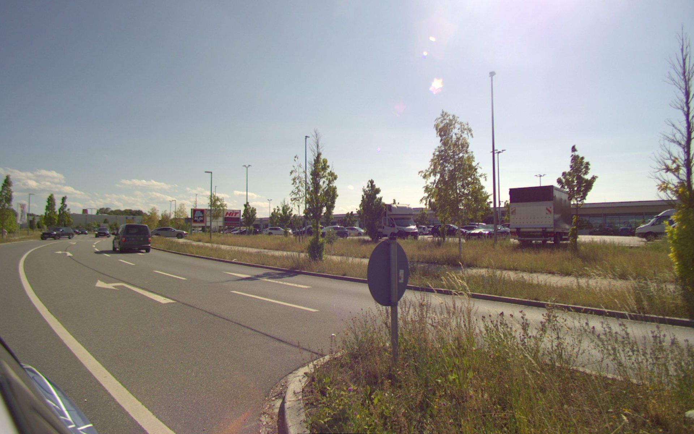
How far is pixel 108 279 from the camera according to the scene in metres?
10.5

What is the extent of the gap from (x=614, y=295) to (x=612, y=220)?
82.9 m

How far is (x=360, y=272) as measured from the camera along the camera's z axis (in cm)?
1215

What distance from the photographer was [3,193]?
39417 mm

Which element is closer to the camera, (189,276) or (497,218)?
(189,276)

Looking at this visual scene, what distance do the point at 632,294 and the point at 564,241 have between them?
1379cm

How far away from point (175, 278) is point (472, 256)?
41.7ft

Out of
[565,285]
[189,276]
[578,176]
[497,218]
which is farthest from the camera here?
[497,218]

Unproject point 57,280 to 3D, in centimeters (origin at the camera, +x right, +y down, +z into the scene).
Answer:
(-838, 184, 1063)

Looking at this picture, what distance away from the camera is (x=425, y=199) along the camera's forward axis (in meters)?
18.2

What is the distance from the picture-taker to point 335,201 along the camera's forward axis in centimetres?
1469

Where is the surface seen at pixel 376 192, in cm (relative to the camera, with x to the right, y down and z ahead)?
(283, -186, 2947)

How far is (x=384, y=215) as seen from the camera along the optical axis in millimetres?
30897

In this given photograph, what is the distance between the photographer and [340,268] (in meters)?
13.2

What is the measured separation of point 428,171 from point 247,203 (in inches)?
1487

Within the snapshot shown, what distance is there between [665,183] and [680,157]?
0.61 metres

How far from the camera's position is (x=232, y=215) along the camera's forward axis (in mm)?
61807

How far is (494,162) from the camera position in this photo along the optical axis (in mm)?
22385

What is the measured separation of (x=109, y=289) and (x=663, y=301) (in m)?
11.9

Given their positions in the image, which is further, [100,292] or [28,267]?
[28,267]

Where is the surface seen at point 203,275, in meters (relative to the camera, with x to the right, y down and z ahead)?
(-4.58, 1.92, 11.99)

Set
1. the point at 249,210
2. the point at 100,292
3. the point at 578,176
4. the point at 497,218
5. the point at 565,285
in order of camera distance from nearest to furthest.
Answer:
the point at 100,292
the point at 565,285
the point at 578,176
the point at 497,218
the point at 249,210
